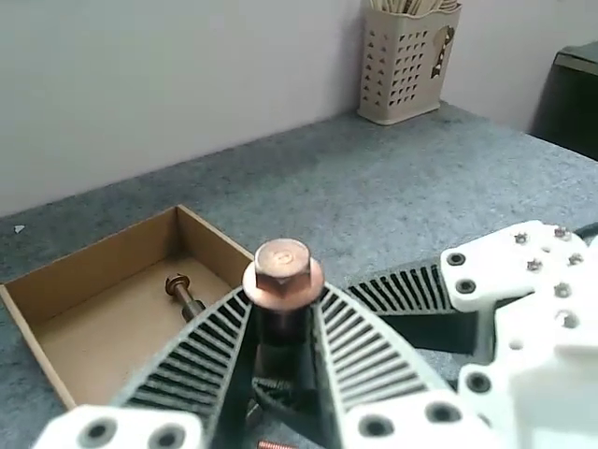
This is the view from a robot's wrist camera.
The copper bolt at (283,280) is roughly 2.0 cm across.
The segment joining the copper bolt at (283,280) and the cardboard box at (94,312) has a length of 28.8 cm.
When the cardboard box at (94,312) and the copper bolt at (283,280) are compared by distance to the camera, the closer is the copper bolt.
